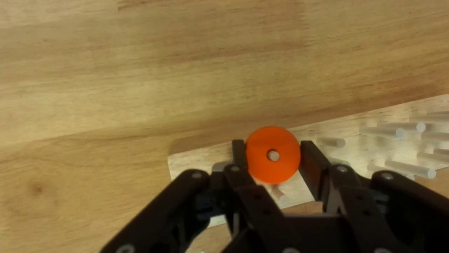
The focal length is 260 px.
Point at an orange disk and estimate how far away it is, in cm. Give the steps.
Location: (274, 171)
Opposite edges: (270, 126), (276, 183)
Apparent span = √((276 − 270)² + (183 − 126)²) = 57 px
Real span ≈ 3.6 cm
Distance = focal length × real span ÷ apparent span = 260 × 3.6 ÷ 57 = 16.4 cm
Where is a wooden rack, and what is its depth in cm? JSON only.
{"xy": [189, 159], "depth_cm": 17.6}
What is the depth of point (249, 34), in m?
0.187
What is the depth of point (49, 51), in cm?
17.3
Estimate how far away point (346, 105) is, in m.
0.195
